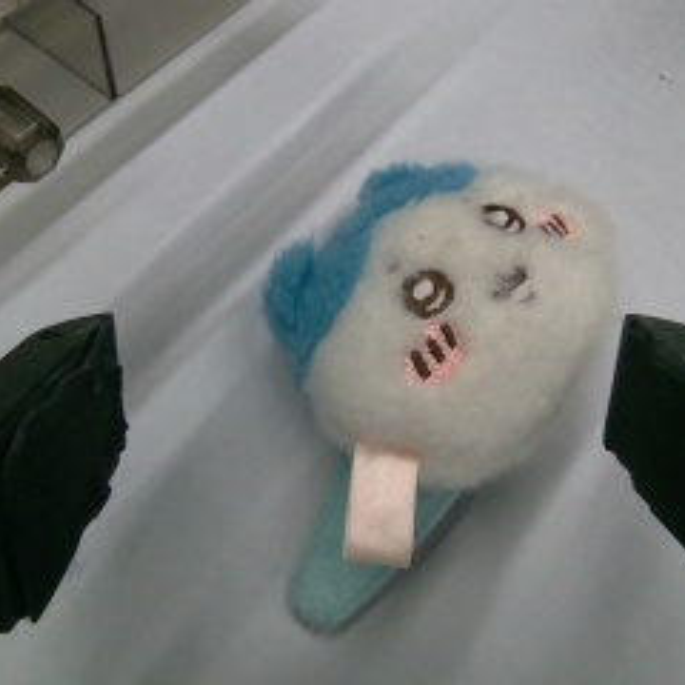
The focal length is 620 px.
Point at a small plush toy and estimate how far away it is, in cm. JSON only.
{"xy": [440, 309], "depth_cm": 9.7}
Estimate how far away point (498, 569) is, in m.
0.113
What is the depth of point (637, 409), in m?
0.087
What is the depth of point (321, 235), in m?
0.140
